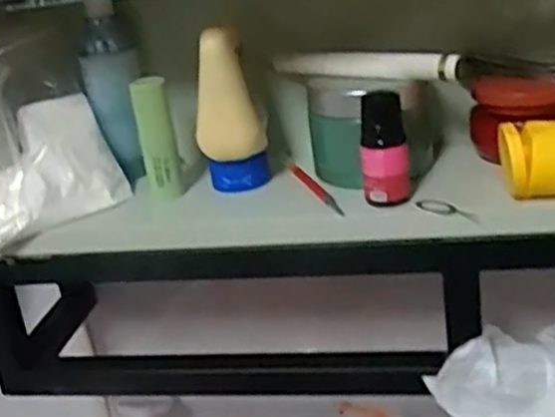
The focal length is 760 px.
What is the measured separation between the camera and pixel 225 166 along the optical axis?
45.2 cm

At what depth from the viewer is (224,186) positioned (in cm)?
45.7

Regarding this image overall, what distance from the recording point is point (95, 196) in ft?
1.496

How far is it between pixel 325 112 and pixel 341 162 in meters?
0.031

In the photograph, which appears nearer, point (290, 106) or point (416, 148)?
point (416, 148)

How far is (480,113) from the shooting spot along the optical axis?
1.455 ft

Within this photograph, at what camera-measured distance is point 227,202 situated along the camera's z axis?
0.452m

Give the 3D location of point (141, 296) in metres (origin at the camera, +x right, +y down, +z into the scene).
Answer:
(-0.109, 0.071, 0.608)

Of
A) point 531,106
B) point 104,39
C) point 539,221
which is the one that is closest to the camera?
point 539,221

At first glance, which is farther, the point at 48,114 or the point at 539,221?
the point at 48,114

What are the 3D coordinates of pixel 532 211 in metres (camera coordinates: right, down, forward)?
(0.129, 0.002, 0.387)

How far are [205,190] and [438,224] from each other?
14.8cm

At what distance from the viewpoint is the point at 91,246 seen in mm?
444

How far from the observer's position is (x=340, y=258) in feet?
1.332

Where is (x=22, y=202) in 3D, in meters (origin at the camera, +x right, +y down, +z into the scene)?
(-0.151, -0.004, 0.444)

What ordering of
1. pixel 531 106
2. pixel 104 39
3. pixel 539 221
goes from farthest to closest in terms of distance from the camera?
pixel 104 39 → pixel 531 106 → pixel 539 221

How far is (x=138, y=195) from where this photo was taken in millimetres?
470

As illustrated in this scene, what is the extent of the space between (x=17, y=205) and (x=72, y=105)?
0.070 metres

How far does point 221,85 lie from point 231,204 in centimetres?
7.2

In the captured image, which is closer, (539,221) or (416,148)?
(539,221)

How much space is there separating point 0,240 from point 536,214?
0.295m

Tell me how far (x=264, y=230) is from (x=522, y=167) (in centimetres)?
13.9

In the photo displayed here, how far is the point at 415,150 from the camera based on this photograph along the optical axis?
0.444 metres
